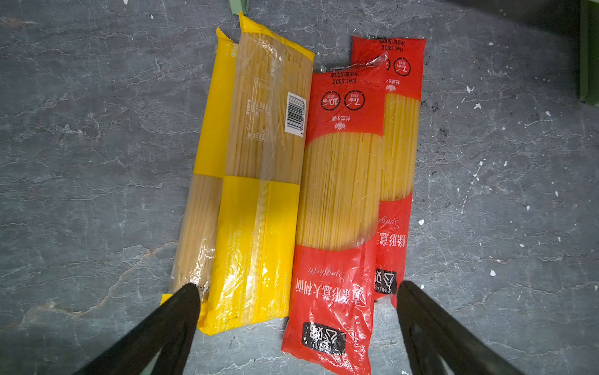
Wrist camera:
With pixel columns counted from the left edge, is the red spaghetti bag at (x=404, y=64)'s column minus the centre column positive or negative?
Options: positive | negative
positive
With the camera held level facing south, which way from centre lies the red spaghetti bag at (x=404, y=64), west or east?
Options: east | west
west
